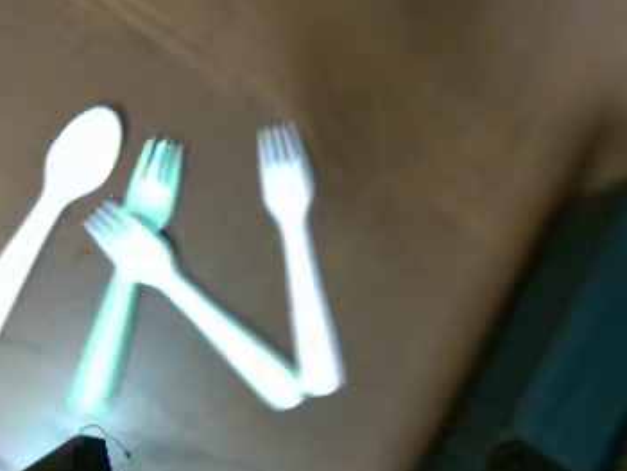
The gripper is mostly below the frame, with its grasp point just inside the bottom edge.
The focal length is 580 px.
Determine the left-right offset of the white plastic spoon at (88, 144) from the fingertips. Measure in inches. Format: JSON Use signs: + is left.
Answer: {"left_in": 4.4}
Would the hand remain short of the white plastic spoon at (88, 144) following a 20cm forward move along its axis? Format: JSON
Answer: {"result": true}
